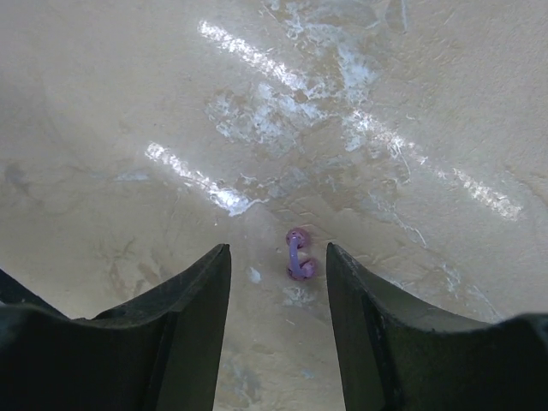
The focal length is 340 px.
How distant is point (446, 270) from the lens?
7.37 inches

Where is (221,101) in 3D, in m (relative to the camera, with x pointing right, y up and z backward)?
(-0.035, 0.065, -0.200)

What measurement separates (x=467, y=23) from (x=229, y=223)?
16.8 centimetres

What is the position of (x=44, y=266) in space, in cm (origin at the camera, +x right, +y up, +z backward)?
(-17.1, -4.0, -24.1)

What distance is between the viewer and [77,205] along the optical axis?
0.750 feet

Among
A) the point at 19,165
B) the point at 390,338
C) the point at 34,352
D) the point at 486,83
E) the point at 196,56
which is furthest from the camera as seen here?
the point at 19,165

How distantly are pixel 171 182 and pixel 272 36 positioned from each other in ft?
0.348

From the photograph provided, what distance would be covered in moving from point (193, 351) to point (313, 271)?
0.115 metres

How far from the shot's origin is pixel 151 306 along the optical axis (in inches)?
3.16

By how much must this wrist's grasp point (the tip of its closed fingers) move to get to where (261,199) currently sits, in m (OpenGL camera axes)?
(-0.010, 0.025, -0.053)

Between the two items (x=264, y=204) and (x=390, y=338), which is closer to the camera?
(x=390, y=338)

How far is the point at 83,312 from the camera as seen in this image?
0.239 meters

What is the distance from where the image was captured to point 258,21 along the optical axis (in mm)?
190

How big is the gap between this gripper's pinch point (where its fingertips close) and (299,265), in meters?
0.047

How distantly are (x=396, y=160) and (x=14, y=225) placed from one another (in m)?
0.266

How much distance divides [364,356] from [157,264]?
0.174 meters

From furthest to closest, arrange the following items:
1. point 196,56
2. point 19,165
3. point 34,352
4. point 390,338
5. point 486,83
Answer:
point 19,165
point 196,56
point 486,83
point 390,338
point 34,352

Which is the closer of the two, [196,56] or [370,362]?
[370,362]

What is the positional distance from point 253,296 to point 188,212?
0.219ft

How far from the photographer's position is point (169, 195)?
0.214m

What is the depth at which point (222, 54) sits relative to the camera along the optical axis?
196mm

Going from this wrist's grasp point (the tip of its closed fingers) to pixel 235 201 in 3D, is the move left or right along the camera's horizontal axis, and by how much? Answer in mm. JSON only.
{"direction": "left", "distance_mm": 26}

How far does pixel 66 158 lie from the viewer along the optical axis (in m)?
0.226

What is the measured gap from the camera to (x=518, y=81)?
6.64 inches

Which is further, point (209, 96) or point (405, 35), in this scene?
point (209, 96)

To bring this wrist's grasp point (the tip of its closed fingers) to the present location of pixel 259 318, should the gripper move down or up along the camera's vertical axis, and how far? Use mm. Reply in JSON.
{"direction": "down", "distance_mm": 50}

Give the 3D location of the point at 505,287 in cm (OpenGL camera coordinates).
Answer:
(12.3, -4.2, -18.2)
